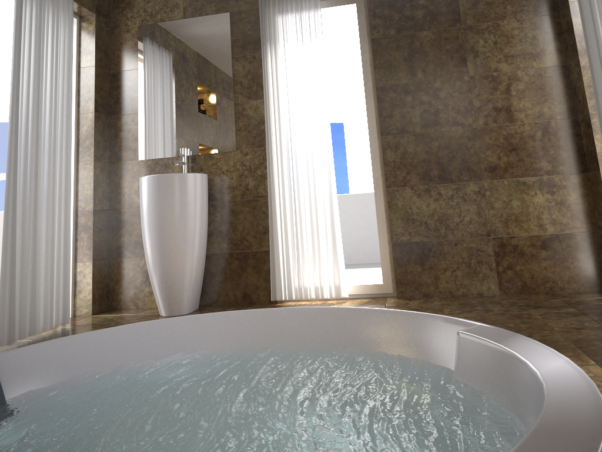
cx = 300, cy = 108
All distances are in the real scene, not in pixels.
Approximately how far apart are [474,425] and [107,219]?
3187 mm

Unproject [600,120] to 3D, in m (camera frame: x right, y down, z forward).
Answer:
(1.65, 0.07, 2.79)

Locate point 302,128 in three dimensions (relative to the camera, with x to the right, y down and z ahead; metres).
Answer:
(0.01, 0.14, 3.64)

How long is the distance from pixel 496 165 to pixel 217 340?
214 cm

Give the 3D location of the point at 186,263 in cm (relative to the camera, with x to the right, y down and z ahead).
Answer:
(-74, 100, 327)

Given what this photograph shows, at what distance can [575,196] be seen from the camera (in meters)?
3.20

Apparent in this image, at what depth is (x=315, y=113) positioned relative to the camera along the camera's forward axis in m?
3.63

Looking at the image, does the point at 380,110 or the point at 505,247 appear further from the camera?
the point at 380,110

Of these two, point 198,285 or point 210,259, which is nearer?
point 198,285

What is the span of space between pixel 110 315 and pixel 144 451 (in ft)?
8.42

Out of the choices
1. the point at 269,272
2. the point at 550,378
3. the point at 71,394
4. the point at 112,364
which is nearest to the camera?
the point at 550,378

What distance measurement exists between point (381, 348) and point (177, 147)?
2.36 m

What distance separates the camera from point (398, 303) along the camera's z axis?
3.14 m

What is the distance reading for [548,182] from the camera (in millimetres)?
3248

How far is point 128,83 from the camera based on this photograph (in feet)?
13.1

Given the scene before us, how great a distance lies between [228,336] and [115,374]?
0.46 meters

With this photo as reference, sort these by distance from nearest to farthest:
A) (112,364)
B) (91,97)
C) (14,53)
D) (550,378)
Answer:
(550,378) → (112,364) → (14,53) → (91,97)

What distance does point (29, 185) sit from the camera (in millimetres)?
2972

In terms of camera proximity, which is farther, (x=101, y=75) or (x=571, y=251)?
(x=101, y=75)

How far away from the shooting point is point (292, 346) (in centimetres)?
200

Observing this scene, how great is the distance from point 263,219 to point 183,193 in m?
0.61

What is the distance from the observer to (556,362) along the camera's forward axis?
47.4 inches

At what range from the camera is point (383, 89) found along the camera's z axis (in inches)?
141
